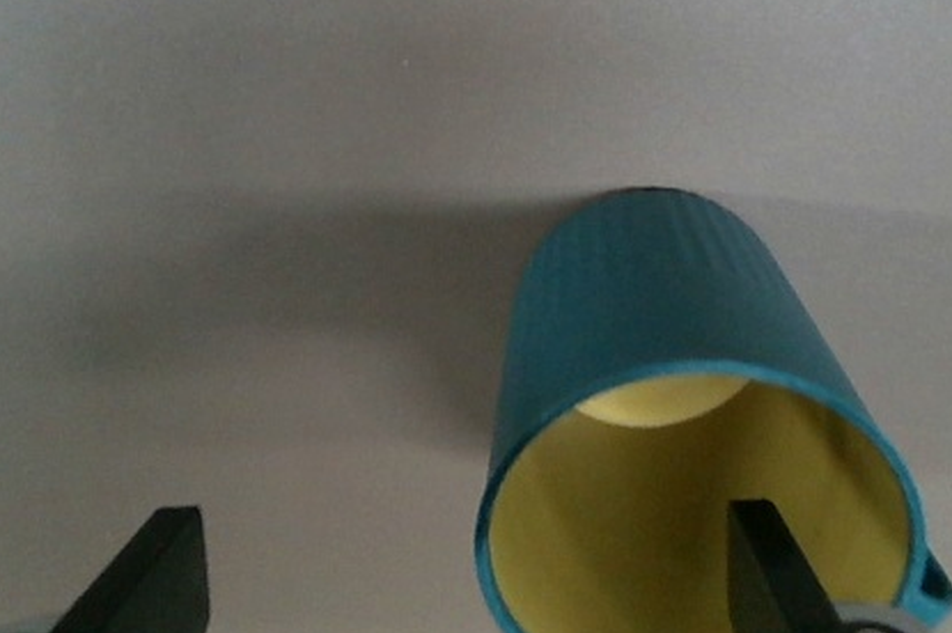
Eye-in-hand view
Figure out whether the cup near (x=689, y=446) lies left or right of the hand.
right
Compute the distance along the gripper's forward axis from the finger tips to the cup near (x=689, y=446).
3.0 inches
